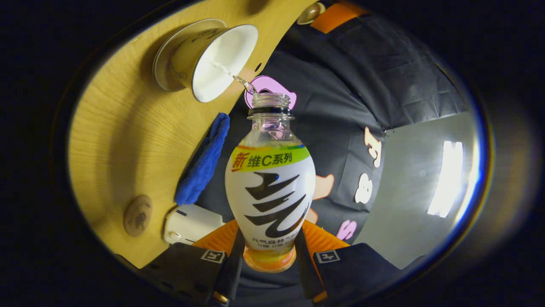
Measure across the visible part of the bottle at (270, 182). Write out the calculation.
Real span ≈ 5.6 cm
Edge pixels: (225, 182), (314, 182)
Span in the image = 314 - 225 = 89 px
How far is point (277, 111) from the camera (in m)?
0.09
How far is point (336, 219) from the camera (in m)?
0.78
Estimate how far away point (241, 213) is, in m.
0.08
